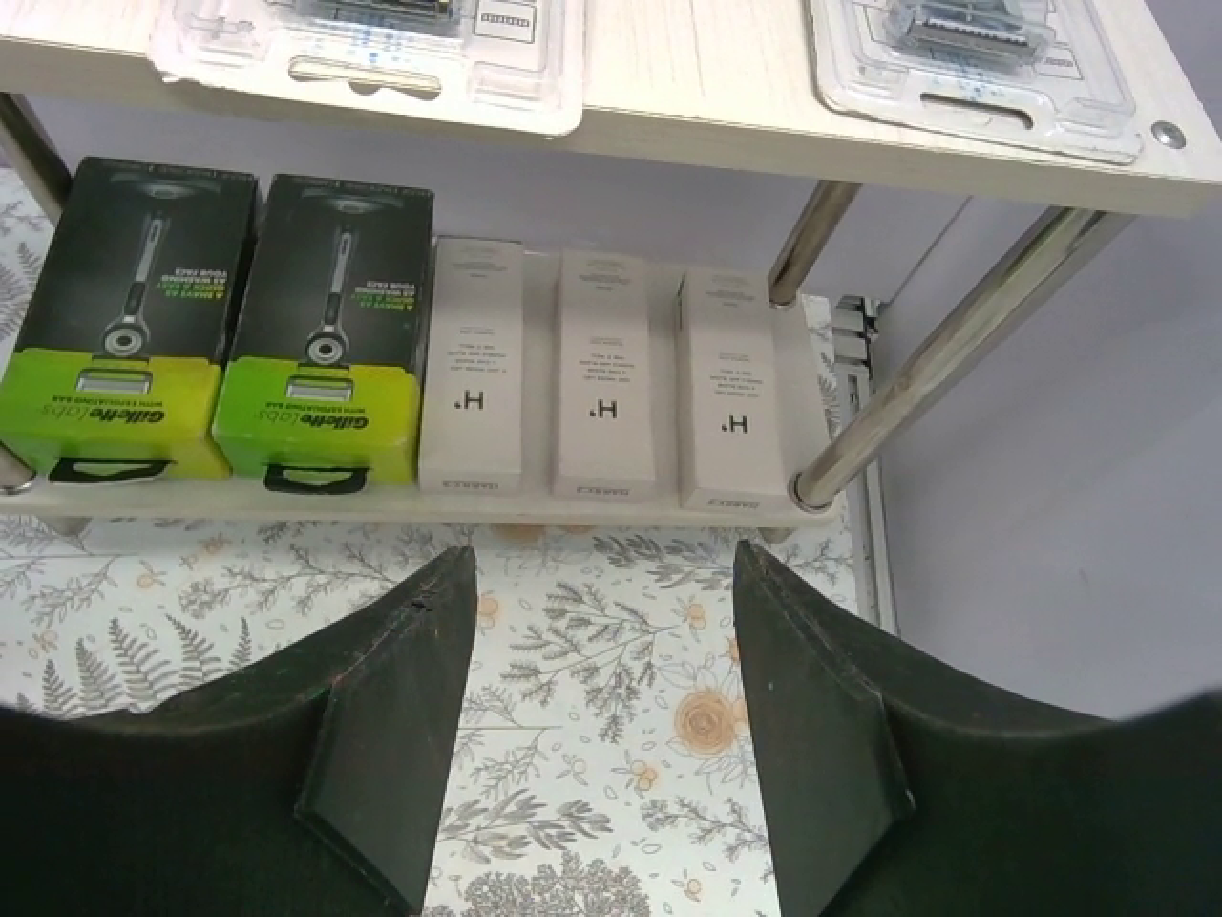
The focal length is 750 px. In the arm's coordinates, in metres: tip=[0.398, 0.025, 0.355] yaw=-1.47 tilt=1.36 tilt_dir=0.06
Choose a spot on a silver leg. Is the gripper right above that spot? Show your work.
Silver leg: at (1066, 237)
Going straight down, the gripper lands at: (514, 762)
Gap right in the picture ~ 0.172 m
Gap up in the picture ~ 0.145 m
Picture right, in the arm's axes = (cos(yaw), sin(yaw)) = (cos(-1.47), sin(-1.47)) = (0.101, -0.995)
Picture up, in the arm's axes = (-sin(yaw), cos(yaw)) = (0.995, 0.101)
Move = gap right * picture right + gap up * picture up = 0.172 * (0.101, -0.995) + 0.145 * (0.995, 0.101) = (0.162, -0.156) m
Goal = tip + move = (0.398, 0.025) + (0.162, -0.156) = (0.560, -0.131) m
Length of the move = sqrt(0.162**2 + (-0.156)**2) = 0.225 m
Lined up (within 0.02 m)? 0.225 >= 0.02, so no
